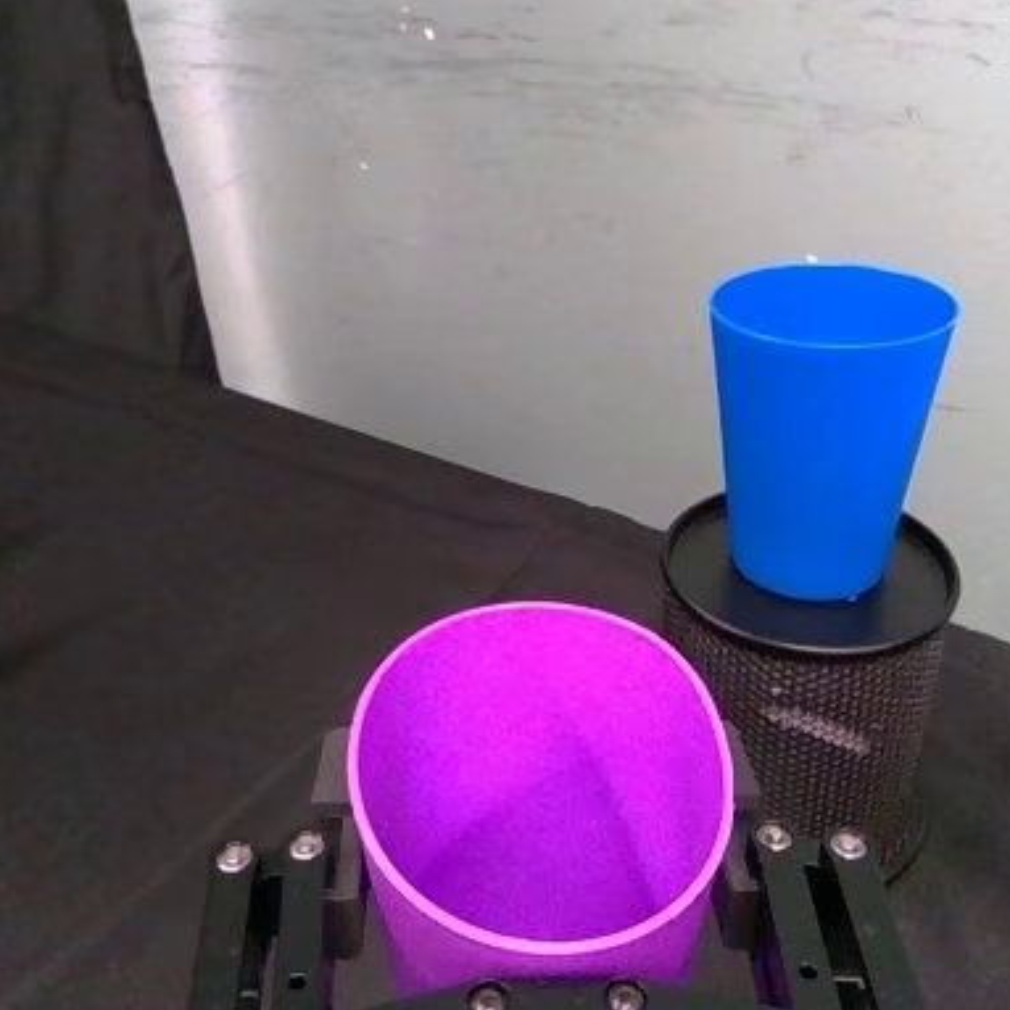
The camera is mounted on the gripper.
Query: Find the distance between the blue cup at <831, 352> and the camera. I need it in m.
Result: 0.249 m
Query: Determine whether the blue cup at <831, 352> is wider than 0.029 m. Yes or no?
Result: yes
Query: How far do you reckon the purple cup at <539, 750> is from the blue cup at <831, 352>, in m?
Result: 0.132 m
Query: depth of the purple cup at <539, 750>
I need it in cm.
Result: 16.6 cm
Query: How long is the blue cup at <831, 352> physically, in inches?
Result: 3.7 in
